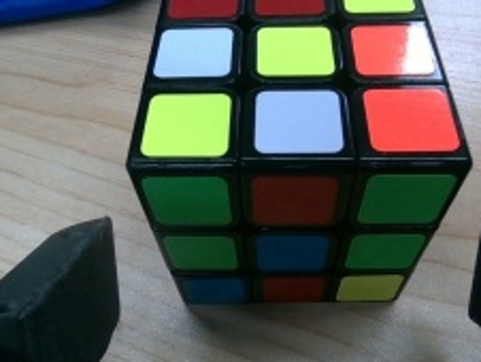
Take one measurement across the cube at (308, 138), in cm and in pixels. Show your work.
True size: about 5.4 cm
Edge pixels: (130, 142), (462, 135)
Apparent size = sqrt((462 - 130)^2 + (142 - 135)^2) = 332 px
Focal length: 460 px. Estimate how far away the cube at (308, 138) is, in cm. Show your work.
Depth = focal length * true size / apparent size = 460 * 5.4 / 332 = 7.5 cm
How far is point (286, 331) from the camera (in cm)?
11.7
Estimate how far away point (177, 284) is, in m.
0.111
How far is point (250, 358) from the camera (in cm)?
11.3
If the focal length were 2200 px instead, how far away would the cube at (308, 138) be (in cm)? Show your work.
Depth = focal length * true size / apparent size = 2200 * 5.4 / 332 = 35.8 cm
